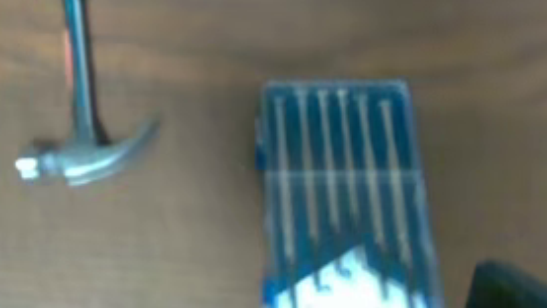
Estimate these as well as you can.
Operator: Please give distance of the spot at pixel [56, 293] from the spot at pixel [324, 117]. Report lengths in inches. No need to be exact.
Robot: 6 inches
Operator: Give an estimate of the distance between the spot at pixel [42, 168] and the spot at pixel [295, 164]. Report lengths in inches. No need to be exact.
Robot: 5 inches
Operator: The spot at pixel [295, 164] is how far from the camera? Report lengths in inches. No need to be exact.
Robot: 12 inches
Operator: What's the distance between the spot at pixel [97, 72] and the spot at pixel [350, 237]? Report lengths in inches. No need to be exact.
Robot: 6 inches
